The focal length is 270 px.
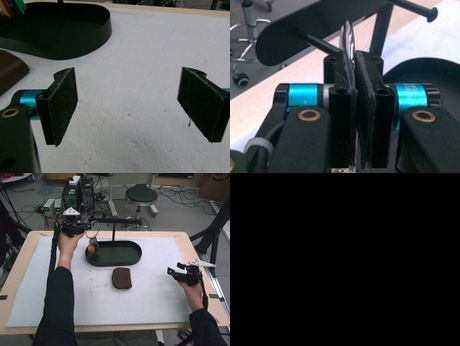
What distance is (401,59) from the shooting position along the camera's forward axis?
409 mm

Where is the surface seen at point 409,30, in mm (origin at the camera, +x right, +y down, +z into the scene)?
(111, -98, 465)

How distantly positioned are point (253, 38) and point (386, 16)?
1104 mm

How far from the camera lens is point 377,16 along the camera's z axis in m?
0.216

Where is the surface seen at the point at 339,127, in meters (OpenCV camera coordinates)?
(-0.002, 0.013, 0.086)

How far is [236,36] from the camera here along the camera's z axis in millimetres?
1372

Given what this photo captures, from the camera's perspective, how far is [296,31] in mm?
132

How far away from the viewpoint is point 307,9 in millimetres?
132

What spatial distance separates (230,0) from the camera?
5.447ft

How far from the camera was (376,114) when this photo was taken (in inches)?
3.23

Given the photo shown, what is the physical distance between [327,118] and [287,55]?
0.071 m

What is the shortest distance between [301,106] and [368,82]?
2.3cm

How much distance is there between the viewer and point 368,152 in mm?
88

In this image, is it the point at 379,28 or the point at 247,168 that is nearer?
the point at 247,168

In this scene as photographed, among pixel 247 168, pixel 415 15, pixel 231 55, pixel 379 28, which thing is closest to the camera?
pixel 247 168

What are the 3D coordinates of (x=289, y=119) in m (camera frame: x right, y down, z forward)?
(-0.015, 0.009, 0.072)

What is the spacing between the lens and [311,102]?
8.7 cm

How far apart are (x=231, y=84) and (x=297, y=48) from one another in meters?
1.147

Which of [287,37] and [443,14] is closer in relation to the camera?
[287,37]

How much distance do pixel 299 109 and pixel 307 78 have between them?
315mm

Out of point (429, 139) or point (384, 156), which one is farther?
point (384, 156)

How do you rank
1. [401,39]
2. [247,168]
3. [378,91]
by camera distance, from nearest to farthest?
1. [247,168]
2. [378,91]
3. [401,39]

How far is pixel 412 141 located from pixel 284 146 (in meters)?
0.032
